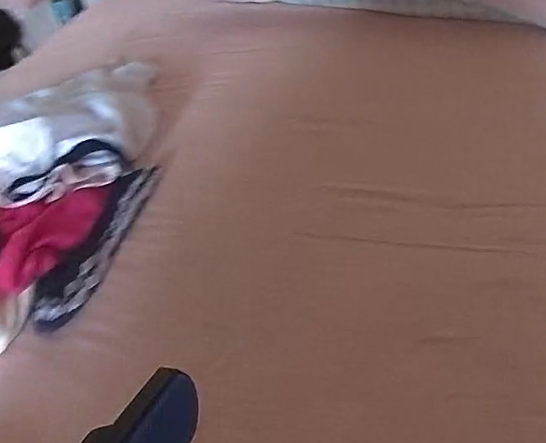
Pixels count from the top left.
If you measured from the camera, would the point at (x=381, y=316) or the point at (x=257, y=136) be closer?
the point at (x=381, y=316)
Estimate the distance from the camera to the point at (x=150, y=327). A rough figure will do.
roughly 19 inches
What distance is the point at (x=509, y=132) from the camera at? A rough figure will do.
roughly 22 inches
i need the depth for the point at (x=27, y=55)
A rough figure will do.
roughly 81 inches
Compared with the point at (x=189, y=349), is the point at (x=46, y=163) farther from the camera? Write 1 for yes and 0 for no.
1
